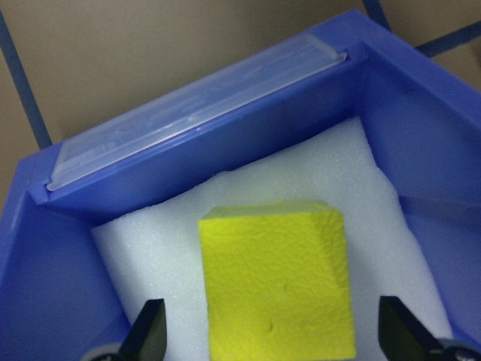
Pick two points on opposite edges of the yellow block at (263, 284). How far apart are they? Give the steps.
True span ≈ 5.8 cm
Edge pixels: (206, 289), (349, 277)
Span in the image = √((349 - 206)² + (289 - 277)²) = 144 px
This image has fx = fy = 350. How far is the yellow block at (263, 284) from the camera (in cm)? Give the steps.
Depth = focal length · true span / span in the image = 350 · 5.8 / 144 = 14.1 cm
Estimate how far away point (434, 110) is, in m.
0.13
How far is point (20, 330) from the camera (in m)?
0.14
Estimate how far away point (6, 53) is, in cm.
24.5
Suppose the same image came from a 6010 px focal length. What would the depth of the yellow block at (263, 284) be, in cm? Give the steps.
Depth = focal length · true span / span in the image = 6010 · 5.8 / 144 = 242.1 cm
